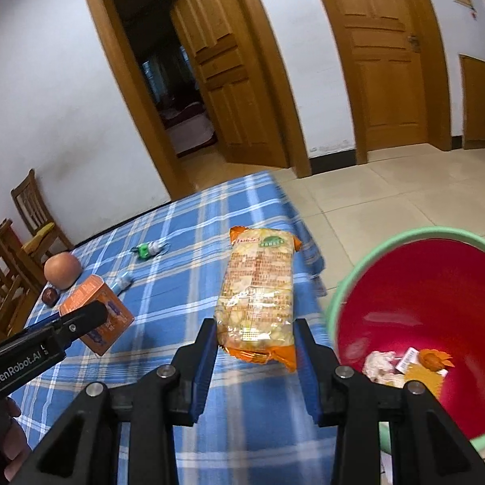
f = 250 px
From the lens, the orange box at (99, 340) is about 164 mm away.
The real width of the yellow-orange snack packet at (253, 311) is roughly 39 mm.
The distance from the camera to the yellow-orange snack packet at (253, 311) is 122 mm.
